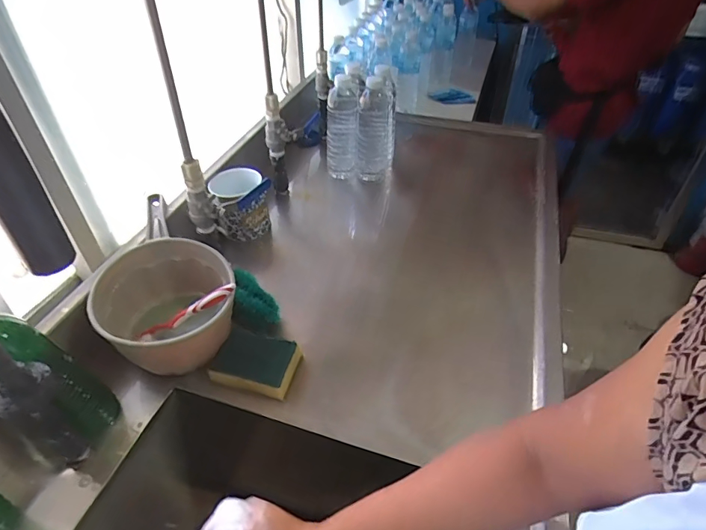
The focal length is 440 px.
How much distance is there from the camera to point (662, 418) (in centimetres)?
24.1

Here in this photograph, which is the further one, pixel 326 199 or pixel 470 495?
pixel 326 199

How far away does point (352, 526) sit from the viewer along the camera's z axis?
1.239 feet

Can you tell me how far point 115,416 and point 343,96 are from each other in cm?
66.0

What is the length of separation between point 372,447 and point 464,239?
63.3 centimetres

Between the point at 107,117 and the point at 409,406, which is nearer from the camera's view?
the point at 409,406

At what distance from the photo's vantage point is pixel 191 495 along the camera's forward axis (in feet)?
2.48

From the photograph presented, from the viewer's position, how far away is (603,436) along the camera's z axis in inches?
11.51

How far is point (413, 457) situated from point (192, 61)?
792mm

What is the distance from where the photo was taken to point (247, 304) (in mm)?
628

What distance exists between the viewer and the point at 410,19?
59.49 inches

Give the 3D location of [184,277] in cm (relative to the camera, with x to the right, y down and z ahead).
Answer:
(-24.2, 1.8, 63.2)

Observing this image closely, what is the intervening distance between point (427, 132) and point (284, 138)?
1.697 feet

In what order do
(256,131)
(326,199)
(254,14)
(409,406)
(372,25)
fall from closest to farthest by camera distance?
(409,406), (254,14), (256,131), (326,199), (372,25)

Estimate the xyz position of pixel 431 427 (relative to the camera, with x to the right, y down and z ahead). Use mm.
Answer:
(93, 191, 516)

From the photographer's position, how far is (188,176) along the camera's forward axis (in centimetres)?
57.9

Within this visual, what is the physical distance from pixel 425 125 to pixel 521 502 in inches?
39.89

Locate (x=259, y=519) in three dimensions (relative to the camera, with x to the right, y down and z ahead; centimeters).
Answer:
(-8.0, 21.7, 37.6)

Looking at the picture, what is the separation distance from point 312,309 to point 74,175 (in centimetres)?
38.6

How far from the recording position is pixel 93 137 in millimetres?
613

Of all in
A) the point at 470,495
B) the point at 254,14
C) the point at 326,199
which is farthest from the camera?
the point at 326,199

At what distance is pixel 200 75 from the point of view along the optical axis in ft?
2.80
